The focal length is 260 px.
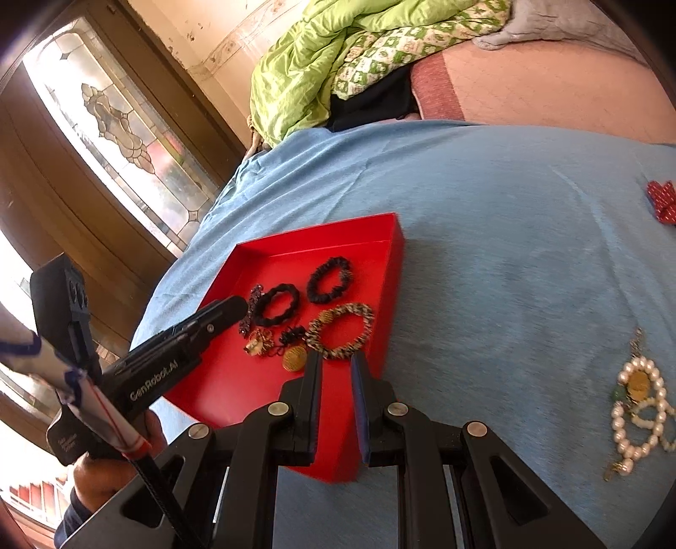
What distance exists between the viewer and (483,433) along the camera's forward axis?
0.061 meters

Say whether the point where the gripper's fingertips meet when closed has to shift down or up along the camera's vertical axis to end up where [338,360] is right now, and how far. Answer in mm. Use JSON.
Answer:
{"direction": "down", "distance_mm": 20}

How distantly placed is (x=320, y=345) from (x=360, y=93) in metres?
0.603

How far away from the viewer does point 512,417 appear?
0.399 ft

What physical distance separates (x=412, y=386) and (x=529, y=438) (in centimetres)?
9.4

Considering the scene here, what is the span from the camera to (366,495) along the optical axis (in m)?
0.132

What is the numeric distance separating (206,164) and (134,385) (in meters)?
1.136

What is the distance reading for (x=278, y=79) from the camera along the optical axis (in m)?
0.520

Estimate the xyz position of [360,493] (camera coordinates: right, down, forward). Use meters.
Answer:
(0.018, 0.136, 0.135)

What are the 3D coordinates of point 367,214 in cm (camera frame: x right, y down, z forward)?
(4.4, -10.0, 32.5)

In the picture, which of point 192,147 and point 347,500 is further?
point 192,147

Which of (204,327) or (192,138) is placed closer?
(204,327)

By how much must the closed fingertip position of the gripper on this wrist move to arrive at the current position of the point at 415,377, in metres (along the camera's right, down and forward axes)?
(0.059, 0.026, 0.046)

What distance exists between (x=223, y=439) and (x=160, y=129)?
118.0 centimetres

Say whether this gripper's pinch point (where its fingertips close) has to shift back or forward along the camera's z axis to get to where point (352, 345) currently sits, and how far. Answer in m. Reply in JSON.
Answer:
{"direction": "forward", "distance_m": 0.075}

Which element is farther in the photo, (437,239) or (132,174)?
(132,174)

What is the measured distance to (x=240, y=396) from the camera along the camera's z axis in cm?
23.0

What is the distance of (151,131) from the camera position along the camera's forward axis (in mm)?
701

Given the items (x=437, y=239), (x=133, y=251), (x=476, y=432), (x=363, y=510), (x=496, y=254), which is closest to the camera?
(x=476, y=432)

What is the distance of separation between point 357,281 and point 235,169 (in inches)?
42.80

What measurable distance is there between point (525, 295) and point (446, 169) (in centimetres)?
23.0

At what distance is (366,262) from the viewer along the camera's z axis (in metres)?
0.267

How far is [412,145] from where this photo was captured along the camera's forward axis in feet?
1.289

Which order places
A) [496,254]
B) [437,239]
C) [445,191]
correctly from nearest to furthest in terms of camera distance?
[496,254] → [437,239] → [445,191]

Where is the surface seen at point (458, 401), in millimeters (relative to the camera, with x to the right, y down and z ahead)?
(84, 74, 149)

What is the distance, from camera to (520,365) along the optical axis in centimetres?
13.9

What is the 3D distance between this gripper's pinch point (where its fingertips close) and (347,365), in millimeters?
78
